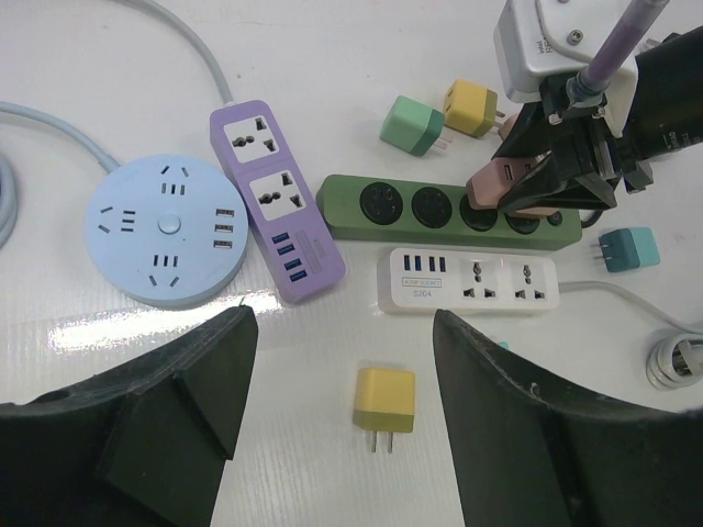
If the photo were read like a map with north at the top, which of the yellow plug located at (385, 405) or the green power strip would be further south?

The yellow plug

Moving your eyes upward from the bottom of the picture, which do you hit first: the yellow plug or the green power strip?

The yellow plug

